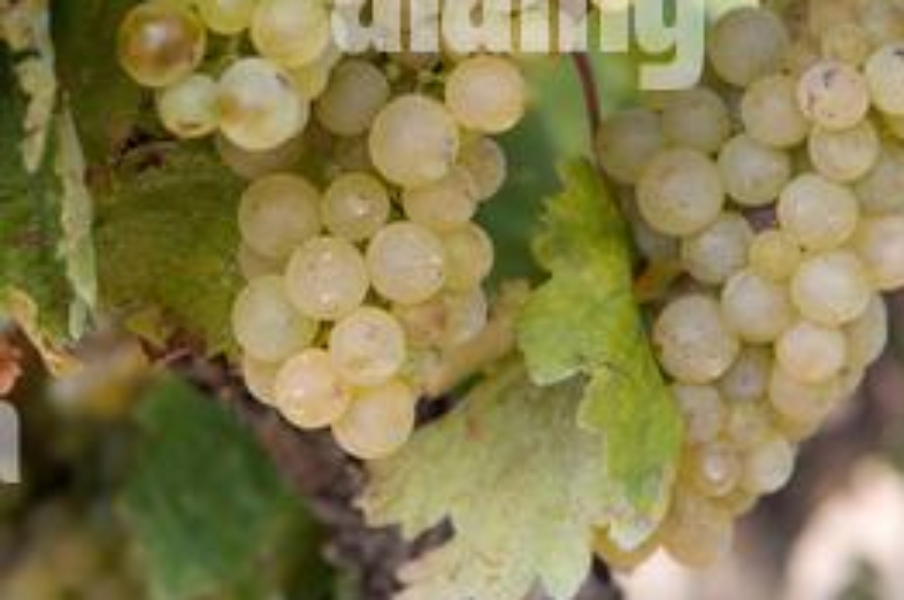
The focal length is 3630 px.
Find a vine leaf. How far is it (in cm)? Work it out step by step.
Pixel: (602, 339)
Opposite edges: (571, 167), (653, 518)
Span in the image = √((653 − 571)² + (518 − 167)²) = 360 px
Real span ≈ 6.5 cm
Depth = focal length × real span ÷ span in the image = 3630 × 6.5 ÷ 360 = 65.5 cm
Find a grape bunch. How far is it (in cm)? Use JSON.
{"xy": [277, 50], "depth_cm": 60.5}
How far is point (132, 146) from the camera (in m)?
0.667
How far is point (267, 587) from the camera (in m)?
0.945
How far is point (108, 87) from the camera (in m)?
0.649
